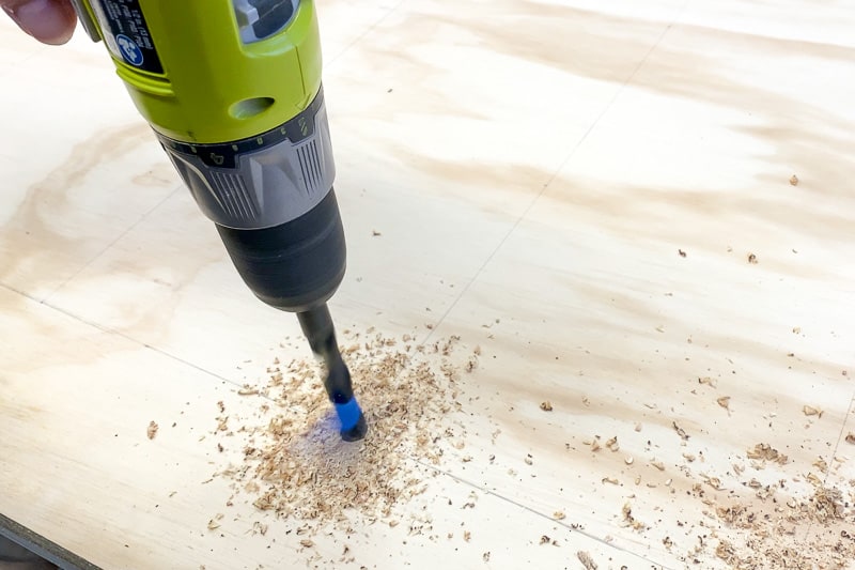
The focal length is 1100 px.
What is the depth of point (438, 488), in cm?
44.8
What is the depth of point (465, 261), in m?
0.537
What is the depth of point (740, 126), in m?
0.602
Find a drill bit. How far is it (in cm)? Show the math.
Position in the image: (335, 371)
Edge pixels: (312, 309), (358, 440)
Size in pixels = sqrt((358 - 312)^2 + (440 - 309)^2) = 139 px
Actual size ≈ 5.5 cm
Depth = focal length * actual size / size in pixels = 1100 * 5.5 / 139 = 43.5 cm
